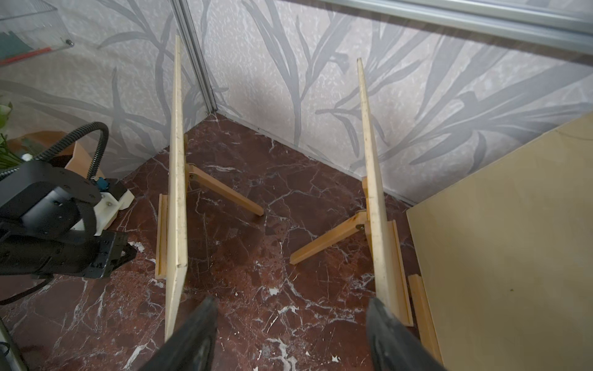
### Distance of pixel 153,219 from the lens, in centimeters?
53.9 centimeters

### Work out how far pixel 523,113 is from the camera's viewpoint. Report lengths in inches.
14.0 inches

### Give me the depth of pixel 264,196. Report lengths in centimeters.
58.1 centimeters

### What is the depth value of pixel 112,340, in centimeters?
39.3 centimeters

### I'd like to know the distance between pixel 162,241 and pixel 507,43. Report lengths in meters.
0.697 meters

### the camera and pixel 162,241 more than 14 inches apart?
yes

